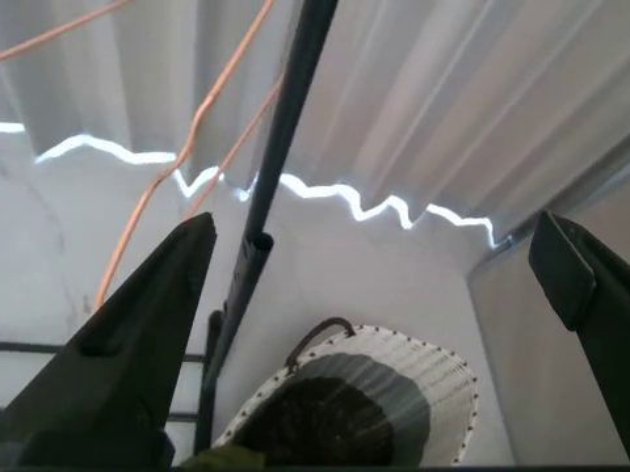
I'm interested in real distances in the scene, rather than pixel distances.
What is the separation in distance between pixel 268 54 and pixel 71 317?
0.811 metres

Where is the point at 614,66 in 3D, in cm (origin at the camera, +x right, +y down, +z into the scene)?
(78.3, -44.4, 104.4)

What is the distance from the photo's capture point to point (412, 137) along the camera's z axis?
123.4cm

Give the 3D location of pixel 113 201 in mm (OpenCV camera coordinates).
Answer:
(-591, -103, 1286)

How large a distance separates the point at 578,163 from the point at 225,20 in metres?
1.147

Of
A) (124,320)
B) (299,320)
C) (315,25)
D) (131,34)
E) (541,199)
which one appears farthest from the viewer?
(541,199)

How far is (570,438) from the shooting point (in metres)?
1.069

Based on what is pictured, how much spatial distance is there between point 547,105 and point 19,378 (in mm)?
1508

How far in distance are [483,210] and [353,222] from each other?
1.701 ft

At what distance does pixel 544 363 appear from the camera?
46.43 inches

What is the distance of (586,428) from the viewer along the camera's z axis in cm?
103.5

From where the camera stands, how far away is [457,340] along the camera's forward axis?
137.6 centimetres

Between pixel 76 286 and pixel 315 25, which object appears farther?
pixel 76 286

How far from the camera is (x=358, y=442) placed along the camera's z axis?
41.32 inches

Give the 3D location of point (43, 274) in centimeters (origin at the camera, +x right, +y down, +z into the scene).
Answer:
(-69.5, 9.9, 112.8)

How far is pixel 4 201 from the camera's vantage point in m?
1.195

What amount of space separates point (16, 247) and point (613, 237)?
1560 mm

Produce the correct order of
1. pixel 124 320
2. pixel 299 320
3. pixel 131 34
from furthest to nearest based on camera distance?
pixel 299 320, pixel 131 34, pixel 124 320

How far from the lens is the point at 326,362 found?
928mm

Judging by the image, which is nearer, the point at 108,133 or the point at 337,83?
the point at 337,83

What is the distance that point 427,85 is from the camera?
1.105 m

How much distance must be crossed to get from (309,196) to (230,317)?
89.2 centimetres

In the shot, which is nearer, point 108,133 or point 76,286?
point 76,286
